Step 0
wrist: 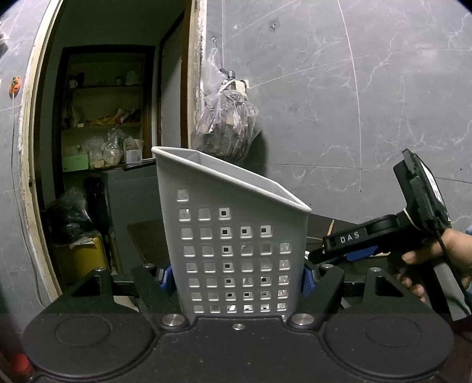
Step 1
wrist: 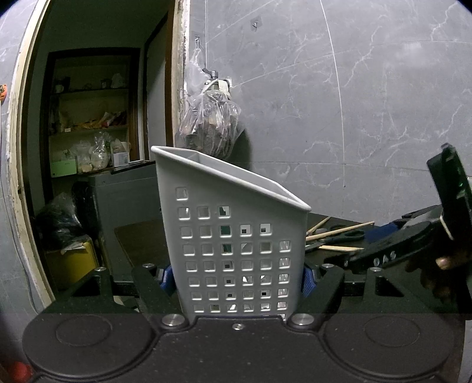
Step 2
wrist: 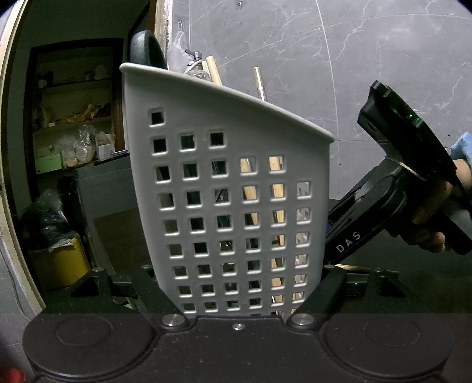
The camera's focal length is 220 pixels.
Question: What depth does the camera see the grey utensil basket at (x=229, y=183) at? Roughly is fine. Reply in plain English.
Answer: Depth: 8 cm.

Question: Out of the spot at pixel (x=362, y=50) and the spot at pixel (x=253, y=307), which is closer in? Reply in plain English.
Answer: Should be the spot at pixel (x=253, y=307).

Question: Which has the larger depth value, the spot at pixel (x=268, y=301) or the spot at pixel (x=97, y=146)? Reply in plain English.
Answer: The spot at pixel (x=97, y=146).

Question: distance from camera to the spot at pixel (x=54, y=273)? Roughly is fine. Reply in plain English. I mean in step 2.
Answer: The depth is 112 cm.

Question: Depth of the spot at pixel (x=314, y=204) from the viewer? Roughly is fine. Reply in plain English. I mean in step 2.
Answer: Close to 9 cm.

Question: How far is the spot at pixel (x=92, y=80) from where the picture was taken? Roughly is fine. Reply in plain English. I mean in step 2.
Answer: 144 cm or so.

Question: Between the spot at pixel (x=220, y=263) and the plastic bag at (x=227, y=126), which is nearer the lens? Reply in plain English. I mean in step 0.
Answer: It's the spot at pixel (x=220, y=263).

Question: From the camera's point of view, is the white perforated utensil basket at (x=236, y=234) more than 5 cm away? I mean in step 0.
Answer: Yes.

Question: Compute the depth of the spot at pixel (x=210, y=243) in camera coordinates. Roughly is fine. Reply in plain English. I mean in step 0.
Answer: Roughly 10 cm from the viewpoint.

